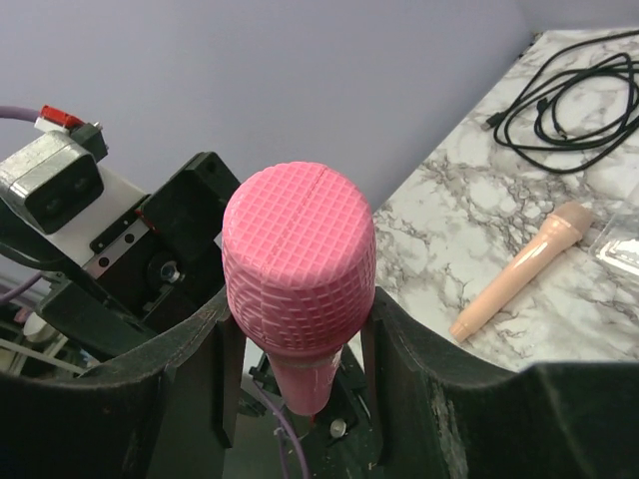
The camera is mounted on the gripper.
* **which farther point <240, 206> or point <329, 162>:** point <329, 162>
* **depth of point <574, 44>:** 69.9 centimetres
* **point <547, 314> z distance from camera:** 48.5 centimetres
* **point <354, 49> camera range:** 72.5 centimetres
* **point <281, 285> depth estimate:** 8.5 centimetres
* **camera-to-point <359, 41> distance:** 72.2 centimetres
